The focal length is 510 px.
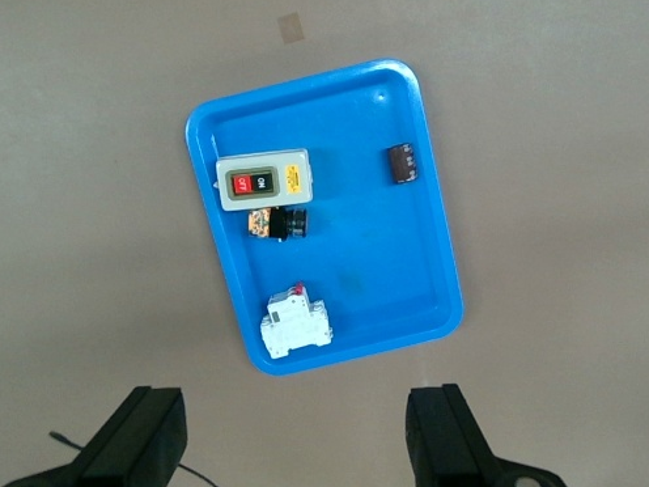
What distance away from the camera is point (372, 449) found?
0.685m

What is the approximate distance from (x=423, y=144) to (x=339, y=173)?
103mm

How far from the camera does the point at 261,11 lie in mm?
556

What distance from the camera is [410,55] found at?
0.569 metres

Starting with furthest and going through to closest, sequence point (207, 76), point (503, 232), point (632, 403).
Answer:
point (632, 403) > point (503, 232) > point (207, 76)

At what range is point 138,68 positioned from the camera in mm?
568

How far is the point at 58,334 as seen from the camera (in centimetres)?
64.1

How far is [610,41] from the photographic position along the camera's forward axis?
0.567 meters

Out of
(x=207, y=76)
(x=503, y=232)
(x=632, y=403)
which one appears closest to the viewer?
(x=207, y=76)

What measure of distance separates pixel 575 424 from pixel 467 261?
0.278m

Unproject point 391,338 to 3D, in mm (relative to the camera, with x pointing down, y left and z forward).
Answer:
(114, -81, 617)

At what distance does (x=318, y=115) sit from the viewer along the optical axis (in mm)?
582

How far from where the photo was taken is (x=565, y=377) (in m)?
0.666

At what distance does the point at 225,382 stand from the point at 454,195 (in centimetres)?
37.3

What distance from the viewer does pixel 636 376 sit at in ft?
2.187

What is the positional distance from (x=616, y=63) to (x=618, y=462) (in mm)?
526

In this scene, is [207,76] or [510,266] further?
[510,266]

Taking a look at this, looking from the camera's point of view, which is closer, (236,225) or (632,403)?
(236,225)

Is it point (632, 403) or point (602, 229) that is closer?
point (602, 229)

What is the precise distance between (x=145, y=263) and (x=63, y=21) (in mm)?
290

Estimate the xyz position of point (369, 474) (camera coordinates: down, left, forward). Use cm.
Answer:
(31.1, -6.1, 69.4)

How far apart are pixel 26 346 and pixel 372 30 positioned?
22.54 inches

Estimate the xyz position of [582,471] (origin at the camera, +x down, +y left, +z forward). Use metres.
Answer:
(0.312, -0.353, 0.699)
